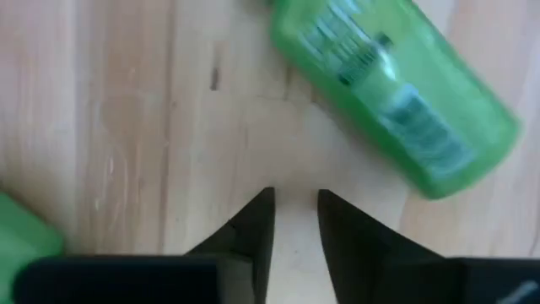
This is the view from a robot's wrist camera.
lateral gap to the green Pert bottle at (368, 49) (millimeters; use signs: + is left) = -15
